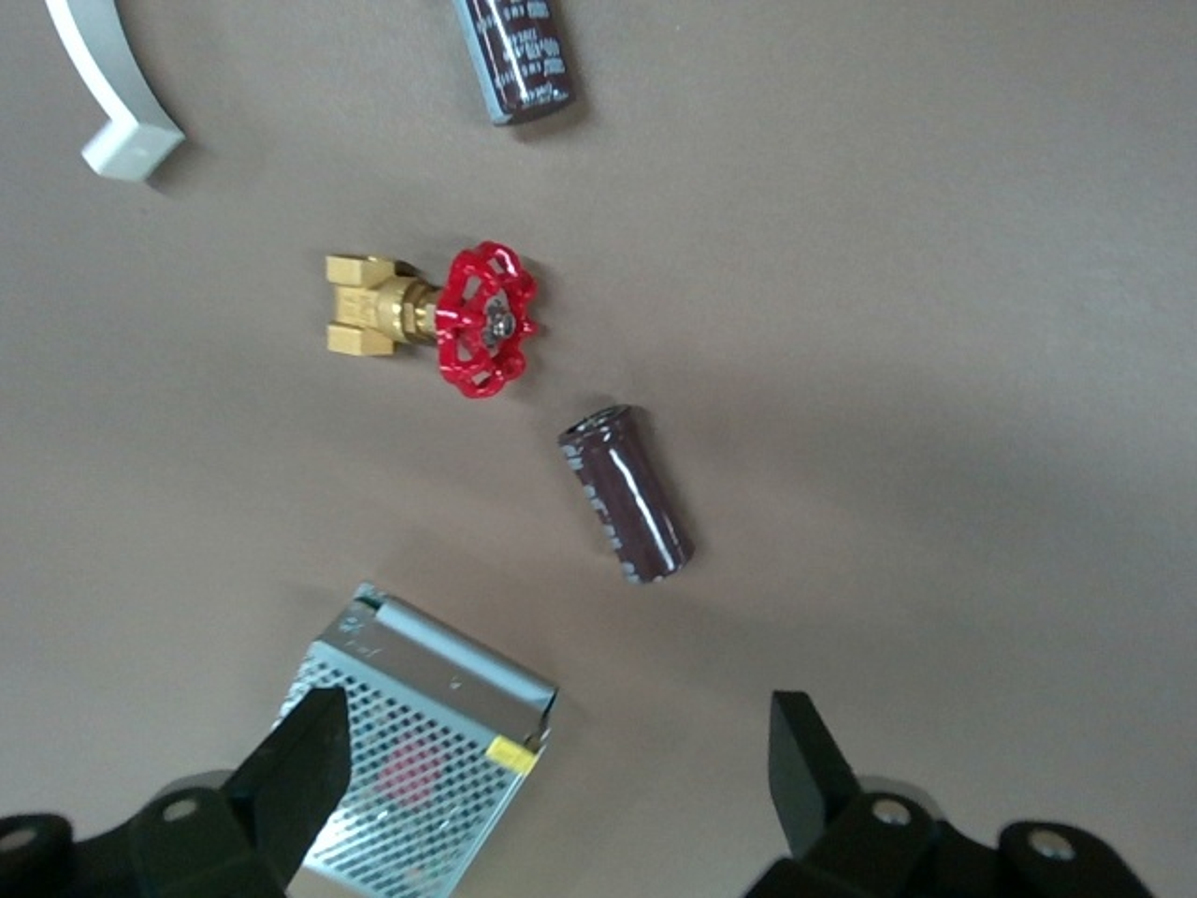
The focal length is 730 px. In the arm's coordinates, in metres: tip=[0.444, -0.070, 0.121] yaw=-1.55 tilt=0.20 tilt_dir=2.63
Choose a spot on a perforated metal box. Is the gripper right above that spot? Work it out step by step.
Perforated metal box: pixel (403, 732)
Where the gripper would land: (607, 547)
Gap right in the picture: about -0.082 m
Gap up in the picture: about -0.078 m
Picture right, in the arm's axes = (cos(yaw), sin(yaw)) = (cos(-1.55), sin(-1.55)) = (0.021, -1.000)
Picture up, in the arm's axes = (-sin(yaw), cos(yaw)) = (1.000, 0.021)
Move = gap right * picture right + gap up * picture up = -0.082 * (0.021, -1.000) + (-0.078) * (1.000, 0.021) = (-0.080, 0.080) m
New position = tip + move = (0.444, -0.070) + (-0.080, 0.080) = (0.364, 0.010) m
Length of the move = sqrt((-0.080)^2 + 0.080^2) = 0.113 m
Lined up (within 0.02 m)? 0.113 >= 0.02, so no
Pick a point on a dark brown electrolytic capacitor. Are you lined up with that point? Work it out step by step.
Dark brown electrolytic capacitor: pixel (625, 491)
Where the gripper would land: (607, 547)
Gap right in the picture: about 0.007 m
Gap up in the picture: about 0.022 m
Picture right, in the arm's axes = (cos(yaw), sin(yaw)) = (cos(-1.55), sin(-1.55)) = (0.021, -1.000)
Picture up, in the arm's axes = (-sin(yaw), cos(yaw)) = (1.000, 0.021)
Move = gap right * picture right + gap up * picture up = 0.007 * (0.021, -1.000) + 0.022 * (1.000, 0.021) = (0.022, -0.007) m
New position = tip + move = (0.444, -0.070) + (0.022, -0.007) = (0.466, -0.077) m
Length of the move = sqrt(0.022^2 + (-0.007)^2) = 0.023 m
Lined up (within 0.02 m)? 0.023 >= 0.02, so no
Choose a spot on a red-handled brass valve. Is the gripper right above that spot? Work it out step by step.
Red-handled brass valve: pixel (459, 322)
Where the gripper would land: (607, 547)
Gap right in the picture: about -0.042 m
Gap up in the picture: about 0.085 m
Picture right, in the arm's axes = (cos(yaw), sin(yaw)) = (cos(-1.55), sin(-1.55)) = (0.021, -1.000)
Picture up, in the arm's axes = (-sin(yaw), cos(yaw)) = (1.000, 0.021)
Move = gap right * picture right + gap up * picture up = -0.042 * (0.021, -1.000) + 0.085 * (1.000, 0.021) = (0.084, 0.044) m
New position = tip + move = (0.444, -0.070) + (0.084, 0.044) = (0.528, -0.026) m
Length of the move = sqrt(0.084^2 + 0.044^2) = 0.095 m
Lined up (within 0.02 m)? 0.095 >= 0.02, so no
